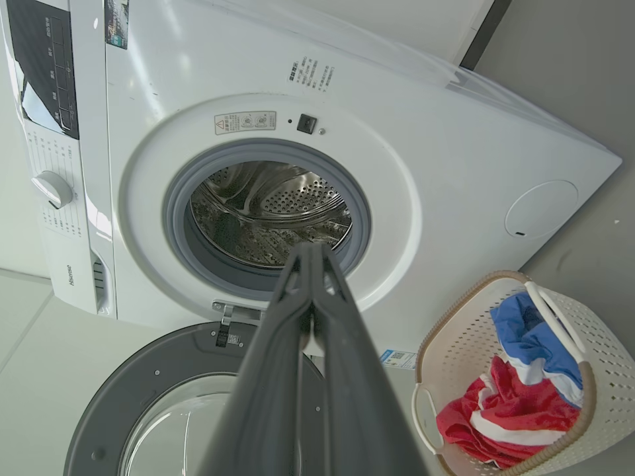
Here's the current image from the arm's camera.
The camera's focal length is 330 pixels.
The z-distance from the camera to the washing machine door at x=163, y=404 is 21.5 inches.
The depth gap between the point at x=143, y=40 and the farther point at x=12, y=288 is 29.6 inches.
The point at x=606, y=167 lies at roughly 18.8 inches from the camera.
Measured point to point, the point at x=12, y=288 and the washing machine door at x=163, y=404 are 38.7 inches apart.
The distance from the camera to the point at x=447, y=332 comes out to 23.7 inches.
From where the picture was taken, the point at x=88, y=364 is about 39.1 inches away.
From the lens, the point at x=46, y=416 is about 33.9 inches away.
